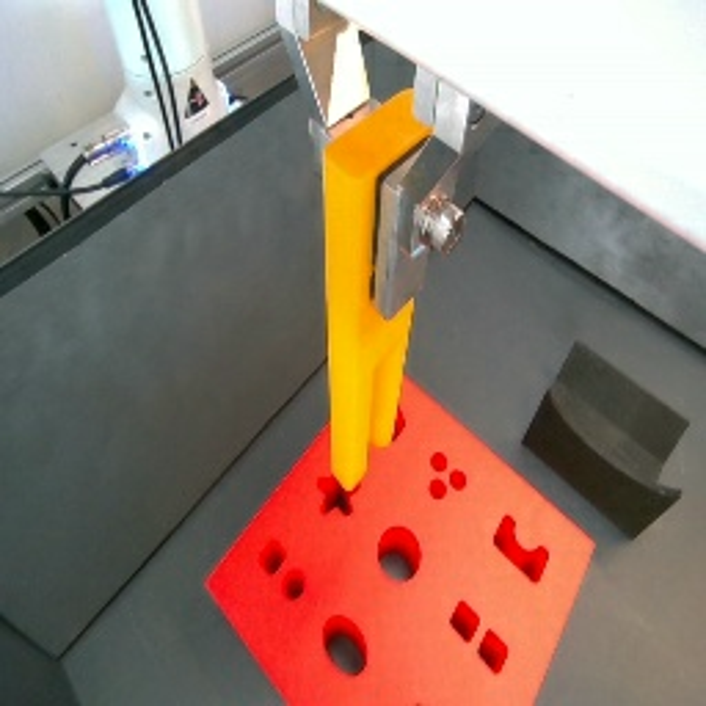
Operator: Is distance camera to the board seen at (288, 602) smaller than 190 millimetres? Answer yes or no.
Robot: No.
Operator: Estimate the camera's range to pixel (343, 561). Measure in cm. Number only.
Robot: 35.6
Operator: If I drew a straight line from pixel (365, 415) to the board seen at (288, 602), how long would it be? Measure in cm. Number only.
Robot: 19.6
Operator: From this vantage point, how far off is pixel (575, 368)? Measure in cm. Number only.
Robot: 47.9
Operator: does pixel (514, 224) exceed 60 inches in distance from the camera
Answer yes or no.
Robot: No.
